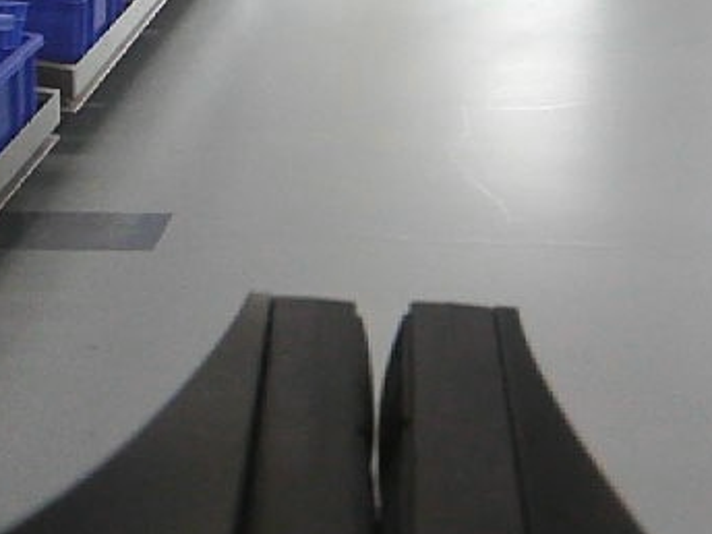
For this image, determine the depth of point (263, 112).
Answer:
Maybe 238.9 centimetres.
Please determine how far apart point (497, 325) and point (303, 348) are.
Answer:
Roughly 2.2 centimetres.
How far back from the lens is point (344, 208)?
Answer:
The depth is 198.7 centimetres.
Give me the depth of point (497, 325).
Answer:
Roughly 11.7 centimetres.
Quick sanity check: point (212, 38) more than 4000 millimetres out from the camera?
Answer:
No.
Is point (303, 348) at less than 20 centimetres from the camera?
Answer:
Yes.
